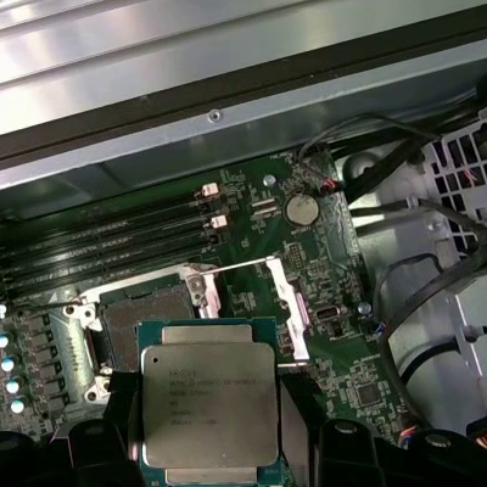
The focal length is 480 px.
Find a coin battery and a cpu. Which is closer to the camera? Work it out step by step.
Coin battery: at (302, 208), depth ≈ 30.7 cm
Cpu: at (208, 393), depth ≈ 15.0 cm
Comparison: 15.0 < 30.7
Answer: cpu
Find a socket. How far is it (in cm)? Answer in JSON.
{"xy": [136, 311], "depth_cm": 30.5}
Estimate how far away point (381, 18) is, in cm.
33.1
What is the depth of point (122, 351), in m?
0.30
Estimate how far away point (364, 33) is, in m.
0.33
